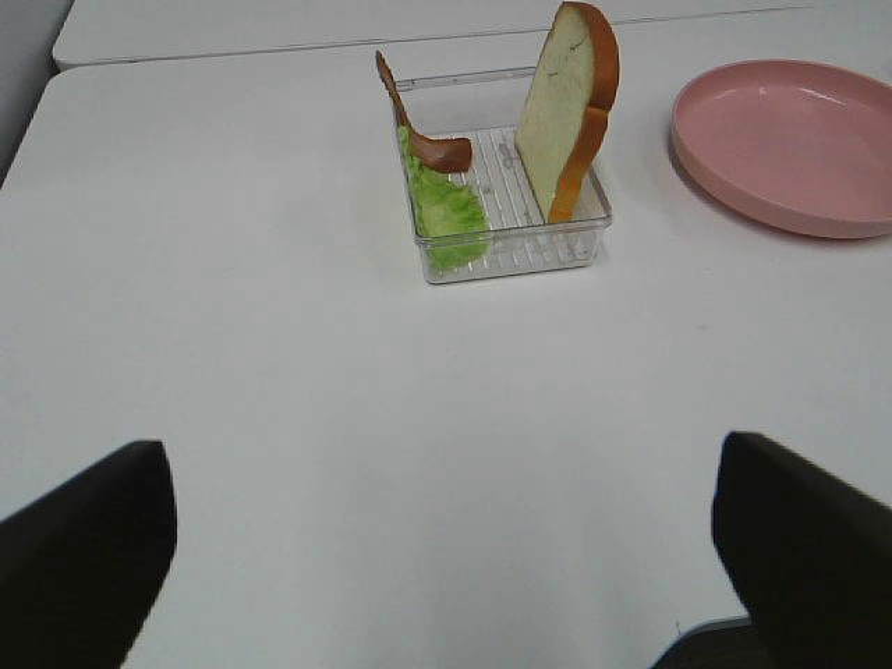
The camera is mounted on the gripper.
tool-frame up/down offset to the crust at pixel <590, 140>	12 millimeters up
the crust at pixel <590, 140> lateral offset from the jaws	103 millimeters to the right
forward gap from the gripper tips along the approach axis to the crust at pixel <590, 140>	364 millimeters
